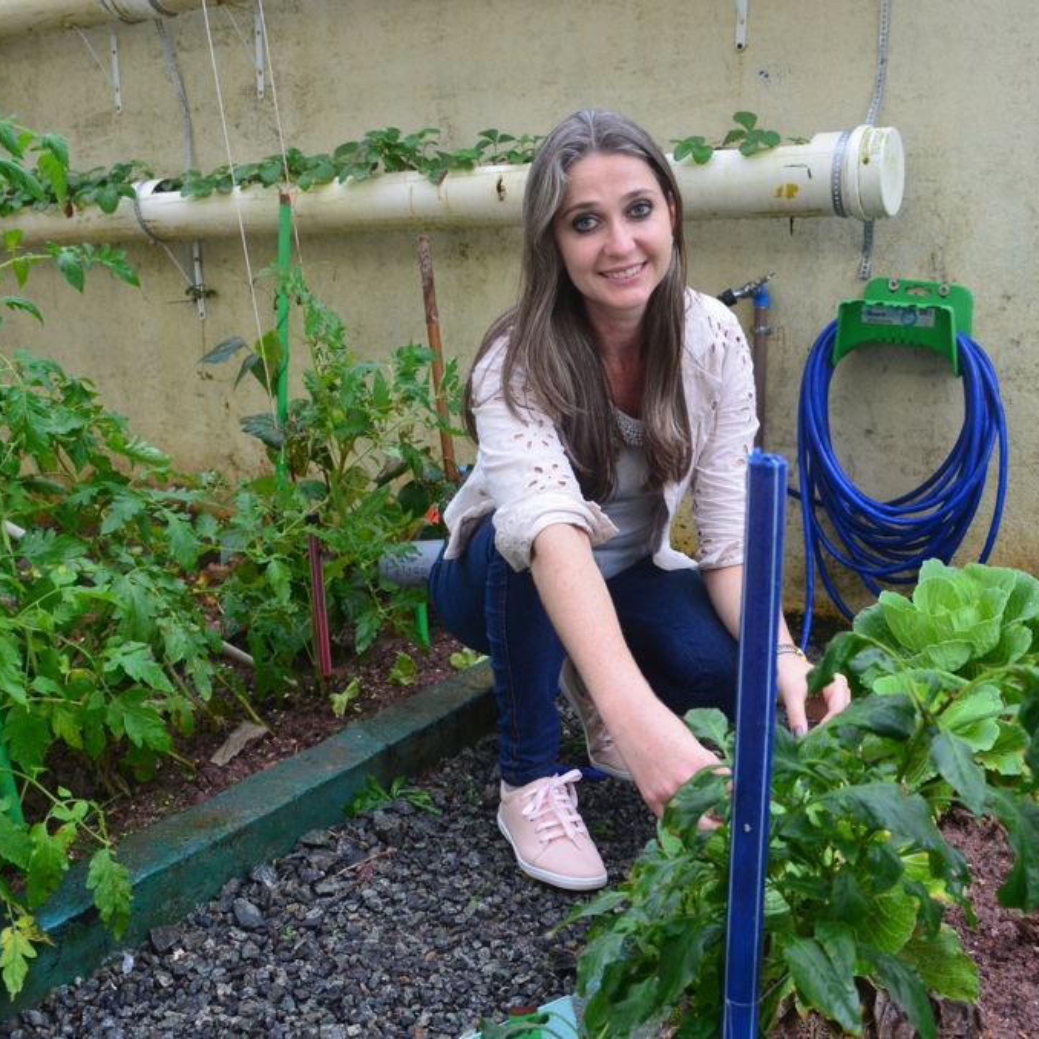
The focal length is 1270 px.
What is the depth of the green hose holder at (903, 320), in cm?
318.6
